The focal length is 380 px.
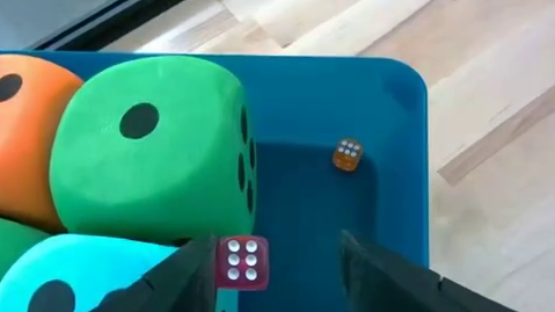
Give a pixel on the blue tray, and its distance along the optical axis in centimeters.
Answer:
(399, 140), 19.4 centimeters

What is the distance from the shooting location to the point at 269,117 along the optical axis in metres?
0.216

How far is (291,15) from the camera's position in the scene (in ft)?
0.939

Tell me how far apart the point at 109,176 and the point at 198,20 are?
192 mm

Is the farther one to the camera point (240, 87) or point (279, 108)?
point (279, 108)

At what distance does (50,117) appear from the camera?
0.160 metres

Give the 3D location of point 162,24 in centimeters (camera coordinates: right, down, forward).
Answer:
(-9.1, -10.3, 29.6)

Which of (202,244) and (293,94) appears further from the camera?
(293,94)

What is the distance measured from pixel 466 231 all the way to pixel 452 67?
0.109m

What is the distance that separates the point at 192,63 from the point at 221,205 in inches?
2.54

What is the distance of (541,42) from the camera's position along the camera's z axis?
0.255 meters

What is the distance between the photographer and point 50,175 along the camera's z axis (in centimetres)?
14.5

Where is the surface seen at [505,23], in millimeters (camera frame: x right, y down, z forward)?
(150, -87, 265)

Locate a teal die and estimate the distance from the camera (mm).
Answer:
[64, 285], 118 mm

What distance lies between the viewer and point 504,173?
21.5 cm

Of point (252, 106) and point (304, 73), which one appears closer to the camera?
point (304, 73)

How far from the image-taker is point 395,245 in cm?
18.0

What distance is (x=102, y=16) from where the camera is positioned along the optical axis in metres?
0.284
